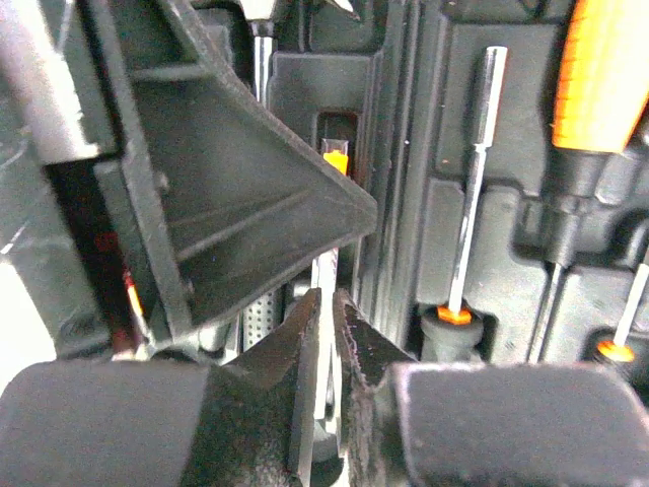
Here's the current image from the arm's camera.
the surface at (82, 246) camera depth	0.072 meters
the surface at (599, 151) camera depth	0.127 meters
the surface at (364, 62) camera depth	0.136 meters
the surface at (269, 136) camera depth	0.096 meters
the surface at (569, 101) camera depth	0.127 meters
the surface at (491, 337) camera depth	0.159 meters
